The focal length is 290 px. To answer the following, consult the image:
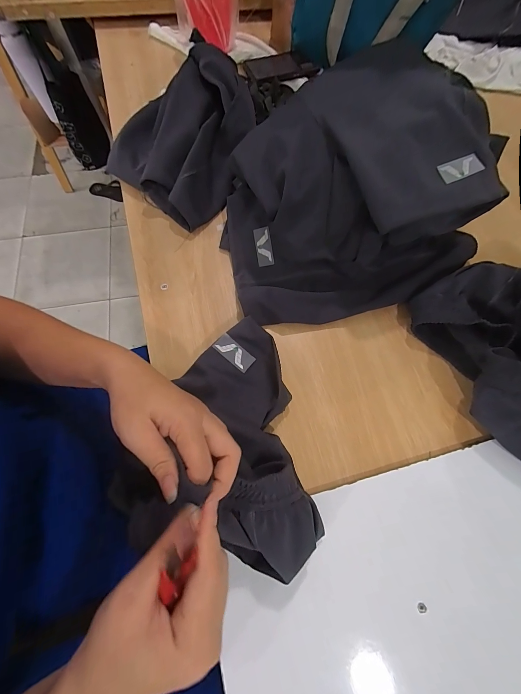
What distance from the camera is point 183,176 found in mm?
469

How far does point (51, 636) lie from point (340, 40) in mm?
758

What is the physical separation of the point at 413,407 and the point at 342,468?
0.421 feet

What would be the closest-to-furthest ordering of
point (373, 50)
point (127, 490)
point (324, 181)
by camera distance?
point (127, 490), point (324, 181), point (373, 50)

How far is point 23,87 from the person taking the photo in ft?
3.531

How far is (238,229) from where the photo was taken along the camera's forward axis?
0.462 meters

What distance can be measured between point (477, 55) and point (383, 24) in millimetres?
466

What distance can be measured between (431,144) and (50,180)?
74.49 inches

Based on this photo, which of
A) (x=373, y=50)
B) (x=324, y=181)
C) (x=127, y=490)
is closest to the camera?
(x=127, y=490)

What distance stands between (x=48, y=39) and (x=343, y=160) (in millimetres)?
1211

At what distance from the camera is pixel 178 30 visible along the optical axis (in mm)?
659

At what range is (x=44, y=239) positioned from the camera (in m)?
1.422

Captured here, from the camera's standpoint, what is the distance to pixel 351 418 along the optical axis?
390 millimetres

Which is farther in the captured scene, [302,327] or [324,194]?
[302,327]

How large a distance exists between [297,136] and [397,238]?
6.97 inches

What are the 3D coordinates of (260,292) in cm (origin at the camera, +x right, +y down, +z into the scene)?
(0.1, -8.1, 42.3)

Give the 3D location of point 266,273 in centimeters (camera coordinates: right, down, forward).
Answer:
(1.1, -11.6, 45.3)

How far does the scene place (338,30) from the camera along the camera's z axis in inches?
15.59

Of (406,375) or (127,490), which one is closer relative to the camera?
(127,490)

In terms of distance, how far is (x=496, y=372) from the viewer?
0.325 m

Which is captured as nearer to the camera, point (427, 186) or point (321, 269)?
point (427, 186)

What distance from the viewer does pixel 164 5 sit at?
2.146 feet

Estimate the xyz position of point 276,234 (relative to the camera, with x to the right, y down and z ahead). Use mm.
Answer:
(23, -153, 391)
